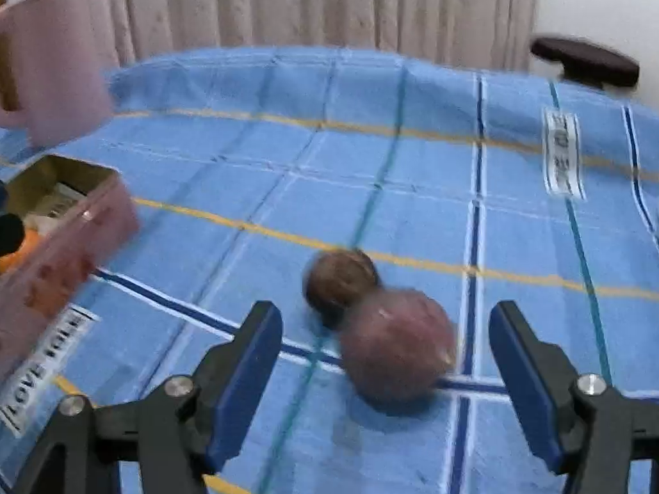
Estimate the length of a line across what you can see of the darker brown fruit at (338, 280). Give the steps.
Physical size: about 4.1 cm
Endpoints: (310, 307), (366, 254)
Size in the image = sqrt((366 - 310)^2 + (307 - 254)^2) = 77 px
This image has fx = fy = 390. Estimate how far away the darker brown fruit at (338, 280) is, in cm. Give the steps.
Depth = focal length * physical size / size in the image = 390 * 4.1 / 77 = 20.8 cm
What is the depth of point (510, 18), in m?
2.057
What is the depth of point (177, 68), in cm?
44.7
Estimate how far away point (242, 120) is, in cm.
40.0
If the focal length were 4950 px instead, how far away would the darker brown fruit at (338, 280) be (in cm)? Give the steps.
Depth = focal length * physical size / size in the image = 4950 * 4.1 / 77 = 263.6 cm
